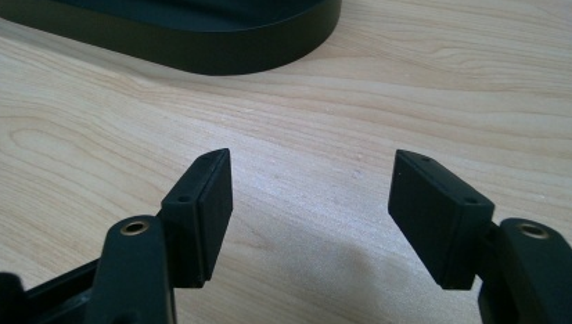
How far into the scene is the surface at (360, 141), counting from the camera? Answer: About 6 in.
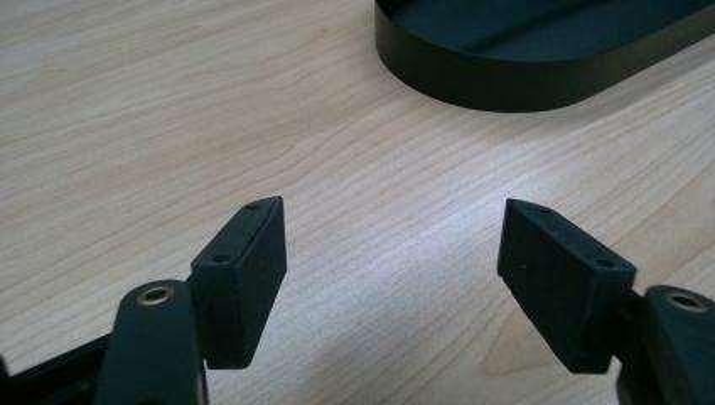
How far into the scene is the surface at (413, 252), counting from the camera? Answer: About 6 in.
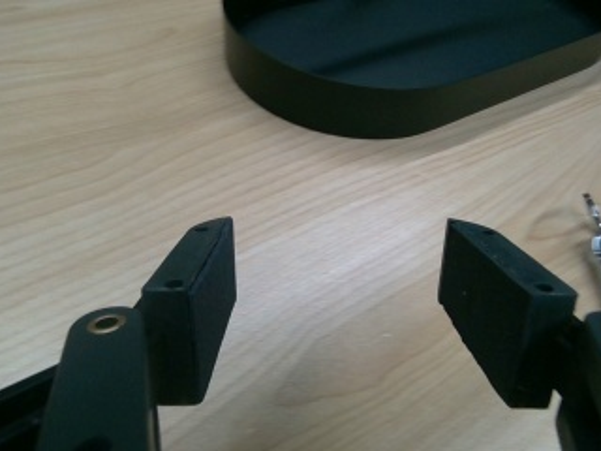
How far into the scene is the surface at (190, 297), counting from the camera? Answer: About 3 in.
